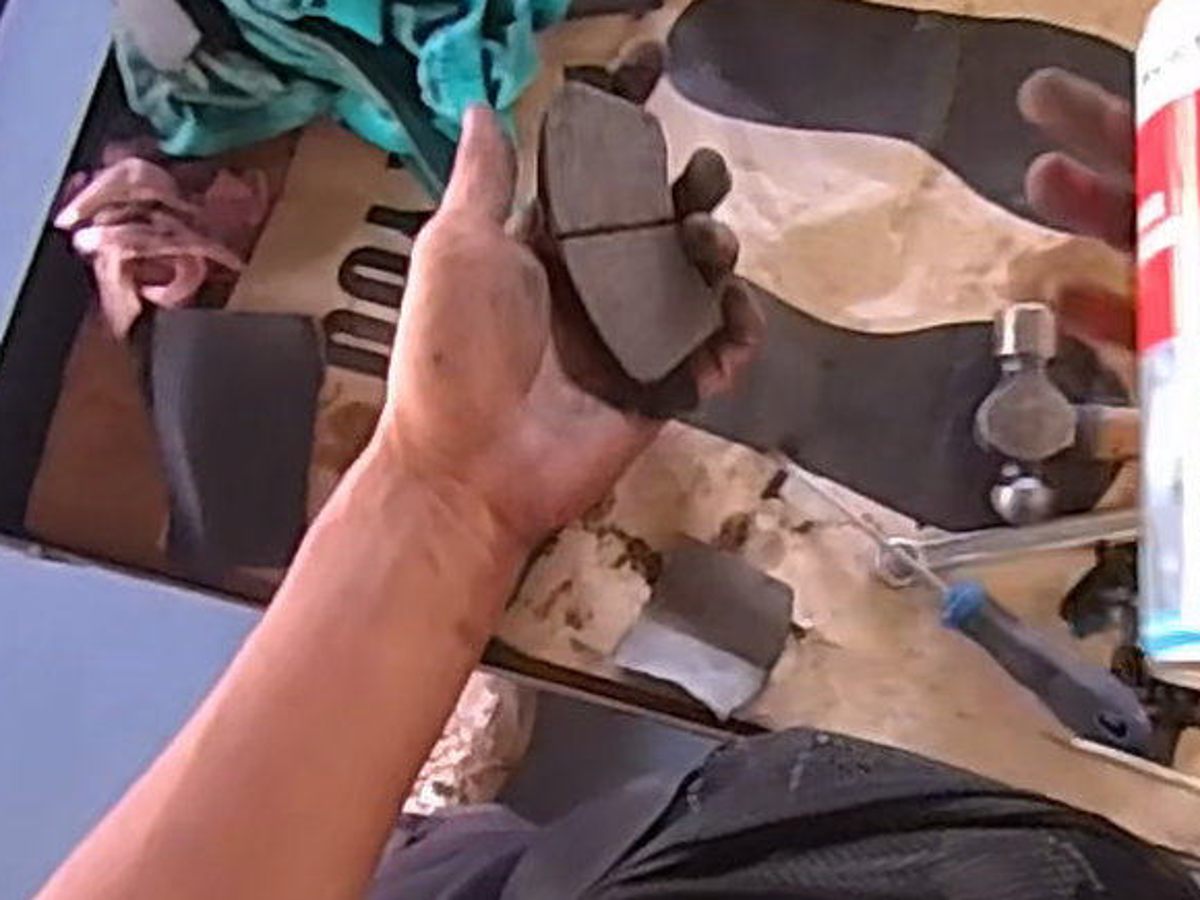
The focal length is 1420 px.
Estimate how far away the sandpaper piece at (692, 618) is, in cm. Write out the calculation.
Edge pixels: (742, 557), (680, 690)
Real span across the line of sight ≈ 6.3 cm
Span in pixels = √((742 − 680)² + (690 − 557)²) = 147 px
Distance = focal length × real span ÷ span in pixels = 1420 × 6.3 ÷ 147 = 60.9 cm
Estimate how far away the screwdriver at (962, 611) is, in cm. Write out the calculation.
Edge pixels: (787, 478), (1153, 725)
Real span across the line of sight ≈ 19.0 cm
Span in pixels = √((1153 − 787)² + (725 − 478)²) = 442 px
Distance = focal length × real span ÷ span in pixels = 1420 × 19.0 ÷ 442 = 61.0 cm
